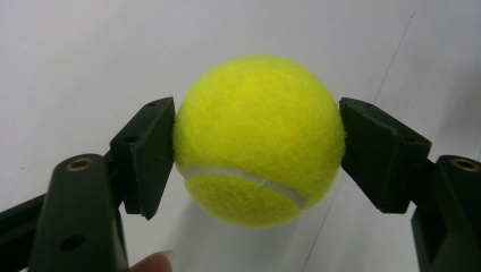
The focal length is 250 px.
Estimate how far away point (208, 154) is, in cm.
7.0
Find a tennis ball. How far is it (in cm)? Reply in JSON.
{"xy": [259, 132], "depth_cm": 6.6}
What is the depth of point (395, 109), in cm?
20.3
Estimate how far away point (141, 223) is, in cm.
15.4
